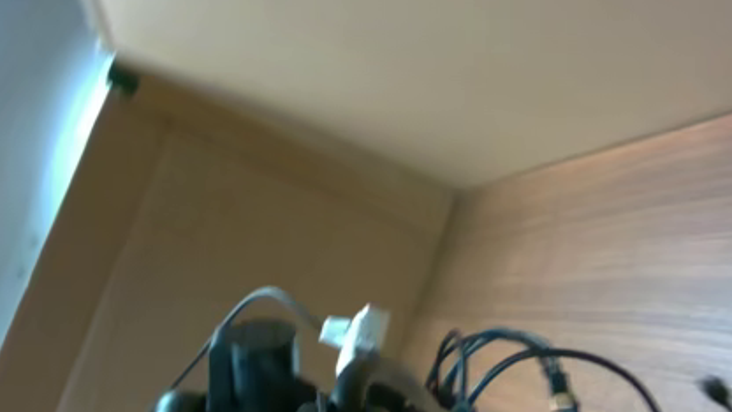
the surface at (245,175) observed depth = 1.171 m
farther from camera (the surface at (623,233) vs the surface at (27,229)) = the surface at (27,229)
point-to-point distance the surface at (417,235)–the surface at (542,201) = 0.382 m
the surface at (595,191) camera distance = 0.772 m
camera range to the surface at (542,201) = 0.891 m
proximity winner the surface at (417,235) vs the surface at (660,85) = the surface at (660,85)
